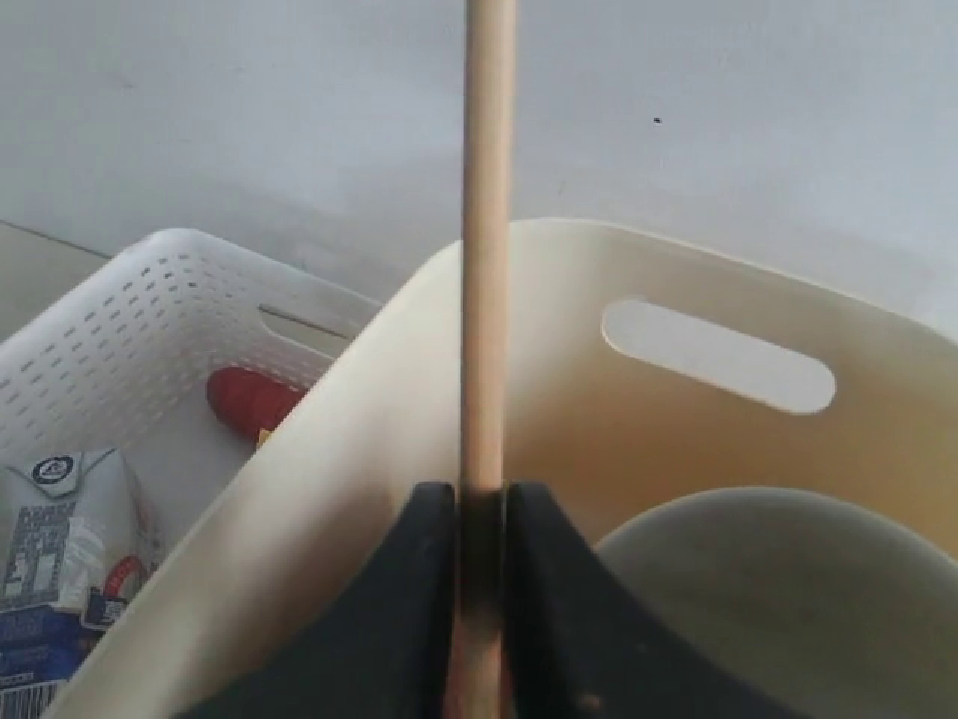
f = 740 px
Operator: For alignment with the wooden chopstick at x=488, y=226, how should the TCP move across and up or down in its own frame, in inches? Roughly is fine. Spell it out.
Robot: Zero inches right, then two inches up.
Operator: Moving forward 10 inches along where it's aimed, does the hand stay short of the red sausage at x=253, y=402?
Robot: No.
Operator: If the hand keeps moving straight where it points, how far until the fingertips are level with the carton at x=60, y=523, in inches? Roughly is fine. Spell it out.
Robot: Five inches.
